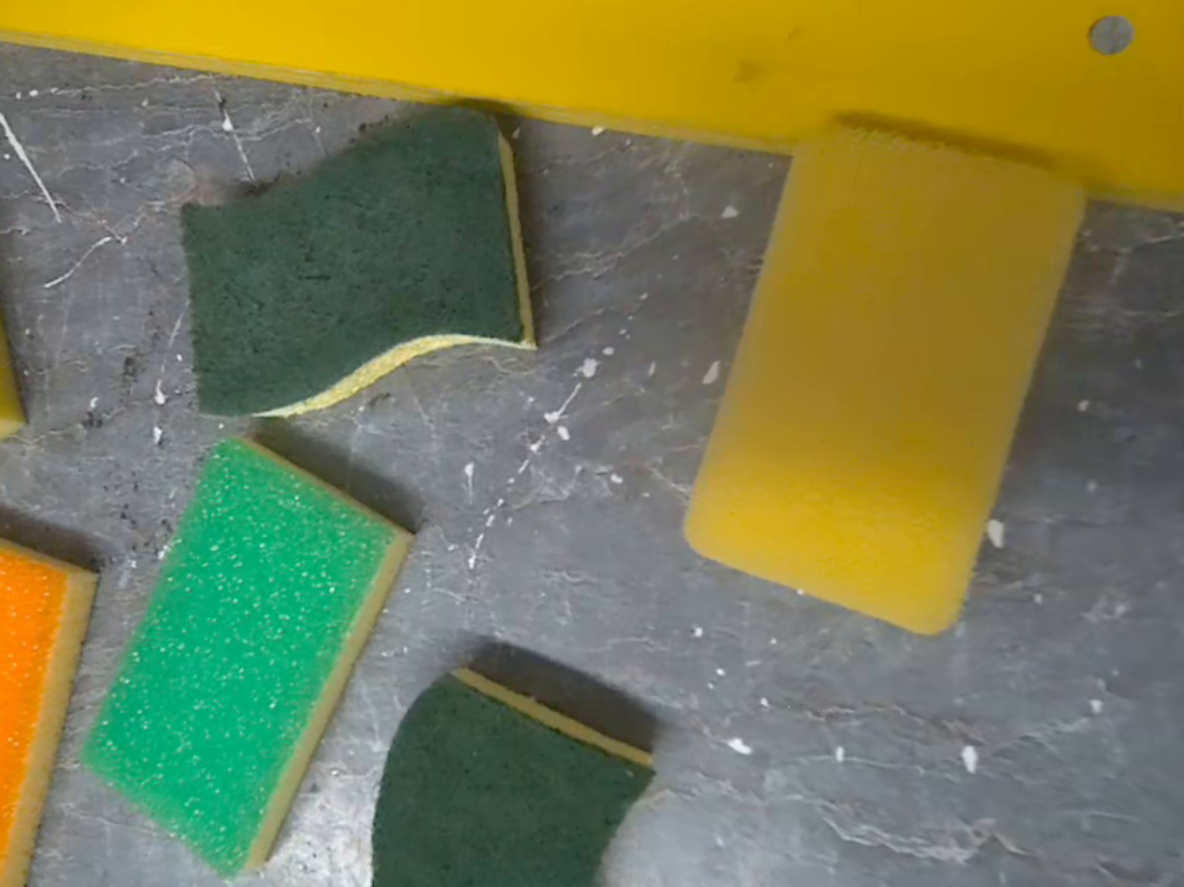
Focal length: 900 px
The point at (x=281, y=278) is 2.4 cm above the table.
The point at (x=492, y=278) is 2.3 cm above the table.
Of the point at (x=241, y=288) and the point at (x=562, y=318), the point at (x=241, y=288) is higher.
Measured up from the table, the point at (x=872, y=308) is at 2.6 cm.
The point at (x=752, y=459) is 2.6 cm above the table.
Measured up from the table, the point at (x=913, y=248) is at 2.6 cm.
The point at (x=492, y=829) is 2.6 cm above the table.
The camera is 27.2 cm above the table.
